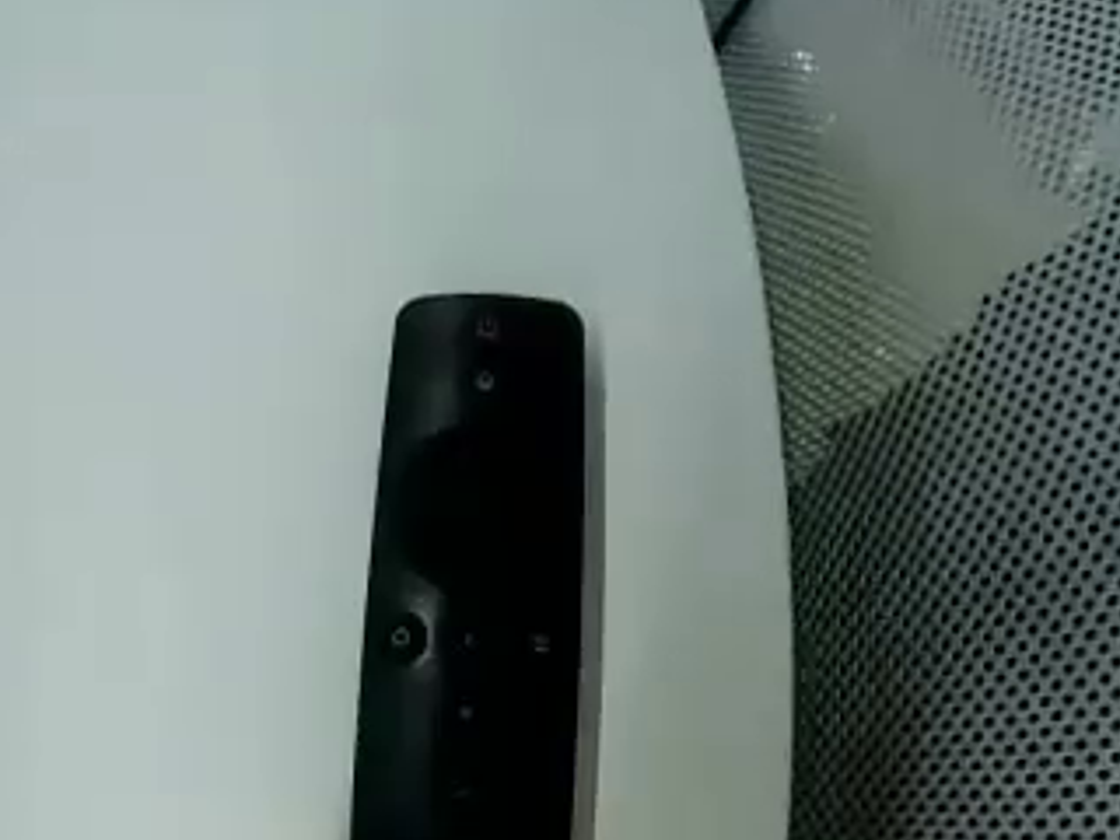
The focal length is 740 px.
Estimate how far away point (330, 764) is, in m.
0.134
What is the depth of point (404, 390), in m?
0.128
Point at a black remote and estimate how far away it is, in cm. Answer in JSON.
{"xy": [467, 747], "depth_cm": 11.0}
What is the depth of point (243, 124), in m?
0.175
